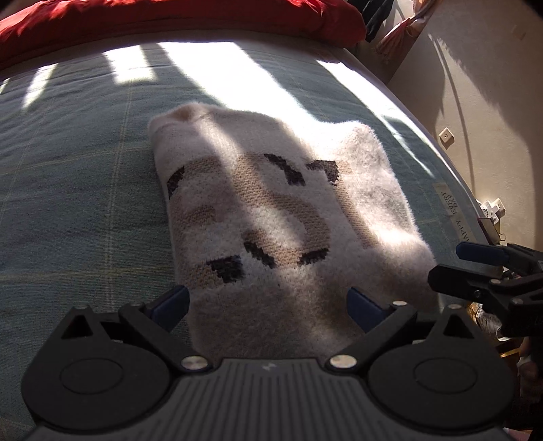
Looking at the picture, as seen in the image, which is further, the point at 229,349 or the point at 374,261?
the point at 374,261

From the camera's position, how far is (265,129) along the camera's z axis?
9.73 inches

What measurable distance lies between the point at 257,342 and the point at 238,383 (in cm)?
10.1

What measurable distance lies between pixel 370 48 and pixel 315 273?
2.306m

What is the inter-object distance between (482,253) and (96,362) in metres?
0.275

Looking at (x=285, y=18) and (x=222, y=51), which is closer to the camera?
(x=222, y=51)

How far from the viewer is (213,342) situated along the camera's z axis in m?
0.147

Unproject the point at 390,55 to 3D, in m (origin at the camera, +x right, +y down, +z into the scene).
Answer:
(0.962, -1.377, 1.488)

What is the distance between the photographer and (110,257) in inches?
7.57

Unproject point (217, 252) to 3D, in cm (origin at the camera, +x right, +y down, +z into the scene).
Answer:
(-3.5, 1.5, 16.9)

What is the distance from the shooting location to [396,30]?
1337mm

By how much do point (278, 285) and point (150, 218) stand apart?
14.4 centimetres

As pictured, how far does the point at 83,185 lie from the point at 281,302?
237 millimetres

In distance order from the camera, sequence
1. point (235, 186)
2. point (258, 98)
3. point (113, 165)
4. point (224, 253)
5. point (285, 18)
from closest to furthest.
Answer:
point (224, 253)
point (235, 186)
point (113, 165)
point (258, 98)
point (285, 18)

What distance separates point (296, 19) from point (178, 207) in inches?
31.90

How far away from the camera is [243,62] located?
455mm

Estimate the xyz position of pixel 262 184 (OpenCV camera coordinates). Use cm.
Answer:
(-0.5, -3.6, 19.9)

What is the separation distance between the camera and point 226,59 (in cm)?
44.9

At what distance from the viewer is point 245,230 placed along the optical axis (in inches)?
7.05

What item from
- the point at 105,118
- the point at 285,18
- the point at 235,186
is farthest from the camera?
the point at 285,18

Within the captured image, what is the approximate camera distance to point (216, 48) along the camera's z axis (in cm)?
47.4

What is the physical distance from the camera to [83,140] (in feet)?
0.822

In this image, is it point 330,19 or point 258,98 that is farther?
point 330,19
